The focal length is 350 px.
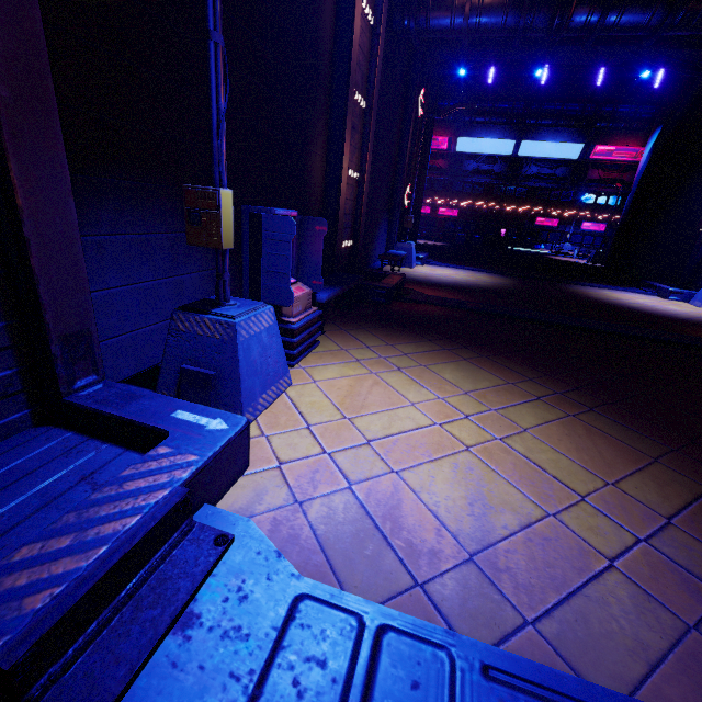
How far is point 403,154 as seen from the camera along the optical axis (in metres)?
15.0

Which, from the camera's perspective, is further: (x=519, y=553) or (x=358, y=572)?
(x=519, y=553)

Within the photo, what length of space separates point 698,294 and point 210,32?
17.8 metres

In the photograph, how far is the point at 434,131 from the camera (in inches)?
1163

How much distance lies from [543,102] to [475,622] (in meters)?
35.7

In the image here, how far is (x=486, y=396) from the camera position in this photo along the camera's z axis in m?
4.54

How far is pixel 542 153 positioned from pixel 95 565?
36.1 metres

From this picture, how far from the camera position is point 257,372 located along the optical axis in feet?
11.7

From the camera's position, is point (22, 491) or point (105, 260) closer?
point (22, 491)

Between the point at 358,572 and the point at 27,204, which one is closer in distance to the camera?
the point at 358,572

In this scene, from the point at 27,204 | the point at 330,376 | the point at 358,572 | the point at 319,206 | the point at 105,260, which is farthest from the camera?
the point at 319,206

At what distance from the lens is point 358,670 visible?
163 cm

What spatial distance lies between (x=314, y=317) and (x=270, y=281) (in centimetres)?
94

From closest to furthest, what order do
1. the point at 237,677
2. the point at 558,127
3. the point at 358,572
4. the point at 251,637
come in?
the point at 237,677
the point at 251,637
the point at 358,572
the point at 558,127

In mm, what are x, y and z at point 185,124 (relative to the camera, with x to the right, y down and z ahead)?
(-1855, -2545, 3943)

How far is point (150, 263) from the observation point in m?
3.86

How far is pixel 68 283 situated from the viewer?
266 centimetres

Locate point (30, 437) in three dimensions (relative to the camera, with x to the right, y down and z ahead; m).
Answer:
(-2.46, 0.66, 2.69)

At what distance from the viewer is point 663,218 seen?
19.8 m

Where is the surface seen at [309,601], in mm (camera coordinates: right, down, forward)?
(-222, 1356, 1898)

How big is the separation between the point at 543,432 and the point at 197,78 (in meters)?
5.55

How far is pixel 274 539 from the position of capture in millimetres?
2314

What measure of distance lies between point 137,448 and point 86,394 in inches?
27.1
